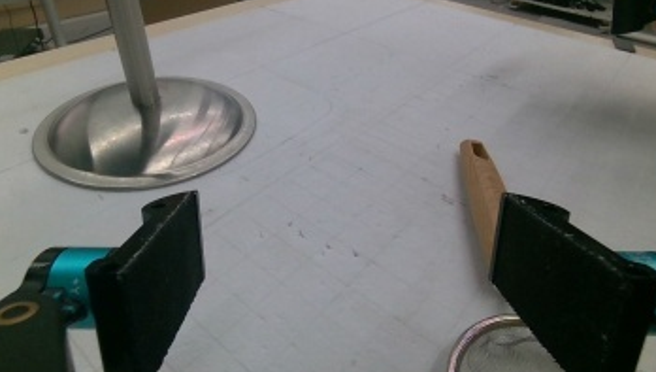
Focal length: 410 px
The estimated depth of the handle at (479, 191) from the camera is 0.233 m.
The surface at (161, 329) sits 0.075 m from the camera.
The camera's distance to the surface at (161, 295) comes out to 0.076 m.
Relative to the camera, the surface at (14, 12) sits at a depth of 1.969 m.
The straight-line distance between the surface at (180, 346) and the handle at (479, 191) is 0.173 m.
